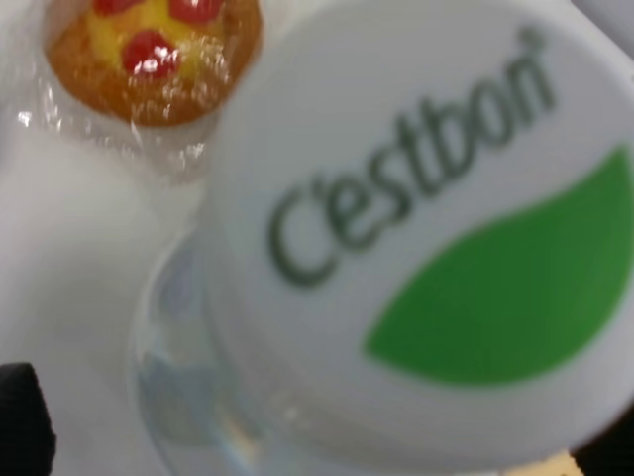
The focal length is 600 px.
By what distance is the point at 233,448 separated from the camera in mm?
163

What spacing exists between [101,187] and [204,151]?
3.2 cm

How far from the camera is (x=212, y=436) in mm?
163

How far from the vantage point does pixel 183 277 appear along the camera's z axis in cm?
17.5

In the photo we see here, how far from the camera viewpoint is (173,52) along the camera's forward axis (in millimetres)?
199

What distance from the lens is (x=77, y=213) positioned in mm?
176

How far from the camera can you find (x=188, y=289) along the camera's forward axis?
0.174 m

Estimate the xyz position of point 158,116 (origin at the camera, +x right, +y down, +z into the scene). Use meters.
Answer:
(-0.051, -0.038, 0.191)

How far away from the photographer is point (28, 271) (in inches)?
6.63

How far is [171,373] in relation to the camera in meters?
0.166

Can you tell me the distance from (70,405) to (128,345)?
0.020m

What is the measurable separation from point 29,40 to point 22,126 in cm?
3.0

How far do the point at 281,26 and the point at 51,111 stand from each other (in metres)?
0.081

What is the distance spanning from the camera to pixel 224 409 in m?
0.165

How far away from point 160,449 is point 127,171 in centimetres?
8.1

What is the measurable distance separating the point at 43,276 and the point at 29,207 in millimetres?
21

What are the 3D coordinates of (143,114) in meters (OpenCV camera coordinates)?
(-0.055, -0.039, 0.190)

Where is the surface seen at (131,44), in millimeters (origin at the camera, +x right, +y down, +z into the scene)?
(-61, -63, 198)
